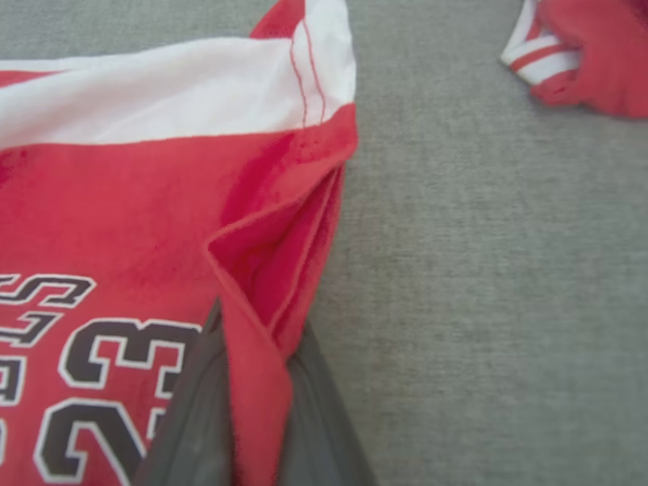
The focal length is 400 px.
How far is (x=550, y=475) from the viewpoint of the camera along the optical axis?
0.310 ft

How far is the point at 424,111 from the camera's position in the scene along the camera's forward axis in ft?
0.44

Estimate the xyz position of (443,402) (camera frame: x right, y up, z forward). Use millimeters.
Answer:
(29, -39, 100)

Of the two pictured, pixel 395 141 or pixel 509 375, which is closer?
pixel 509 375

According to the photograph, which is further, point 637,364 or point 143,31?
point 143,31

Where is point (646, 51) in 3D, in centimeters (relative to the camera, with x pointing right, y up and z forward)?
(9.6, 5.7, 13.0)

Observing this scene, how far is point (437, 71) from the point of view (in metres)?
0.14

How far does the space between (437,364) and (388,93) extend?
0.09 metres

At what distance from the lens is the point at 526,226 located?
0.12 m

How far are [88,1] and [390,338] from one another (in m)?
0.20

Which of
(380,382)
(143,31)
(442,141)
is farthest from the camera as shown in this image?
(143,31)

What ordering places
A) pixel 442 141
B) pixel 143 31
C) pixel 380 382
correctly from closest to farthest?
1. pixel 380 382
2. pixel 442 141
3. pixel 143 31

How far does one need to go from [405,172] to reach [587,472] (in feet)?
0.29

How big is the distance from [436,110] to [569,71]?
3.9 centimetres

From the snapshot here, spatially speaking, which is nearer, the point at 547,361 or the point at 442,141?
the point at 547,361

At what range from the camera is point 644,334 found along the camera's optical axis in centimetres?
10.7

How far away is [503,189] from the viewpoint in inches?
4.84

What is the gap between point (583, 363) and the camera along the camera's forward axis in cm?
10.4

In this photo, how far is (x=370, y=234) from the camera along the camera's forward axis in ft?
0.39

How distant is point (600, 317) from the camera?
108mm

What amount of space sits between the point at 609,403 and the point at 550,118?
84 millimetres

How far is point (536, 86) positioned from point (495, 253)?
58mm

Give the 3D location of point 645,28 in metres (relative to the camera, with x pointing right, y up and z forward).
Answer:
(0.096, 0.064, 0.130)
